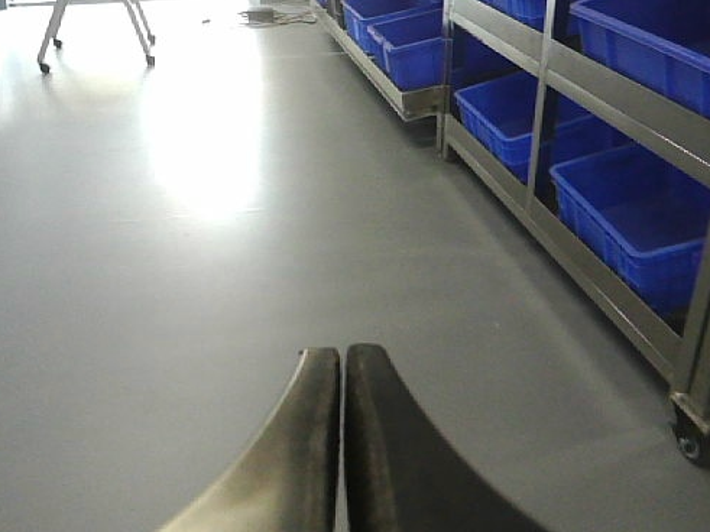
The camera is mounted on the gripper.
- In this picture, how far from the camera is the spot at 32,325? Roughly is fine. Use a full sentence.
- Seen from the camera, the spot at 32,325 lies at a depth of 1.7 metres.
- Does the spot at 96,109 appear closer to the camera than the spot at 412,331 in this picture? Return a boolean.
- false
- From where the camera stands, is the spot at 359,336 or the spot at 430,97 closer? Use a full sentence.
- Comparing the spot at 359,336 and the spot at 430,97, the smaller distance from the camera belongs to the spot at 359,336.
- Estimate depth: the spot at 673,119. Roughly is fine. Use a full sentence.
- From the viewpoint of this photo, the spot at 673,119 is 1.2 metres away.
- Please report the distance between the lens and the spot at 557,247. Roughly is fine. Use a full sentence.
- The photo places the spot at 557,247 at a depth of 1.7 metres.
